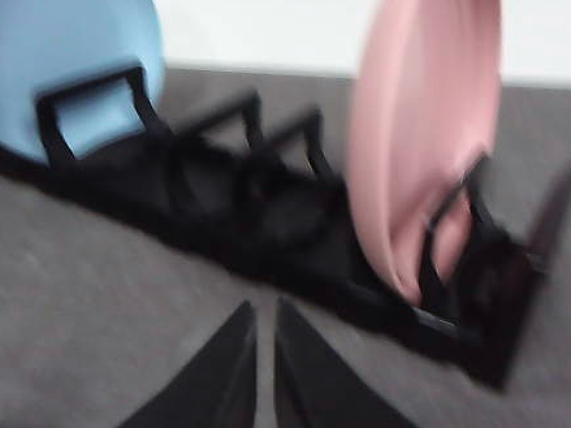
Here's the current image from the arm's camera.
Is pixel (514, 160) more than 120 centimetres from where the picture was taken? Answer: No
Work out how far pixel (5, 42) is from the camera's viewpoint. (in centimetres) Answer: The distance from the camera to pixel (5, 42) is 41.7 centimetres.
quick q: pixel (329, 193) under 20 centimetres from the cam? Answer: No
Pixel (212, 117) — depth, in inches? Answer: Pixel (212, 117) lies at roughly 15.2 inches from the camera.
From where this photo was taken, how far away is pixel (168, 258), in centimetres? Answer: The distance from the camera to pixel (168, 258) is 37.0 centimetres.
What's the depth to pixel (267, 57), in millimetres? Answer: Relative to the camera, pixel (267, 57) sits at a depth of 710 millimetres.
